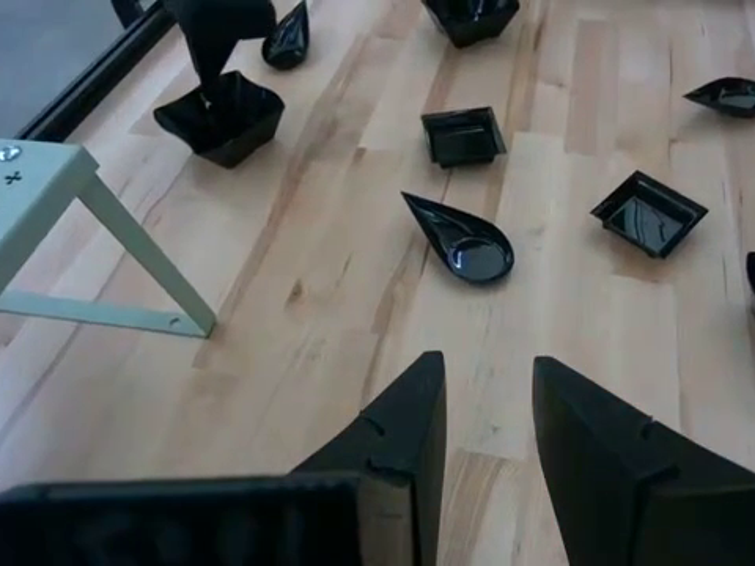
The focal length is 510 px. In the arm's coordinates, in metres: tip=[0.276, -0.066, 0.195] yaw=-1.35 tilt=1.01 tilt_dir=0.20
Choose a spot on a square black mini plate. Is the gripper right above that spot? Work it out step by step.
Square black mini plate: at (648, 213)
Going straight down, the gripper lands at: (456, 553)
Error right in the picture: about 0.144 m
Error up in the picture: about 0.223 m
Picture right, in the arm's axes = (cos(yaw), sin(yaw)) = (cos(-1.35), sin(-1.35)) = (0.219, -0.976)
Picture up, in the arm's axes = (-sin(yaw), cos(yaw)) = (0.976, 0.219)
Move = error right * picture right + error up * picture up = 0.144 * (0.219, -0.976) + 0.223 * (0.976, 0.219) = (0.249, -0.092) m
Goal = tip + move = (0.276, -0.066) + (0.249, -0.092) = (0.525, -0.158) m
Length of the move = sqrt(0.249^2 + (-0.092)^2) = 0.265 m
Lined up (within 0.02 m)? 0.265 >= 0.02, so no
